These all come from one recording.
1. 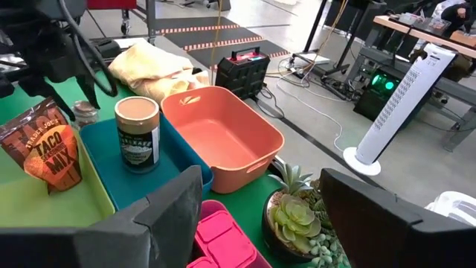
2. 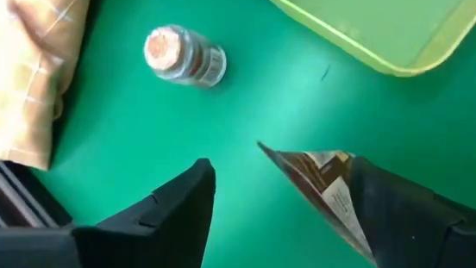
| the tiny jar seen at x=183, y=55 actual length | 69 millimetres. |
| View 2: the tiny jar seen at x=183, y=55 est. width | 42 millimetres. |
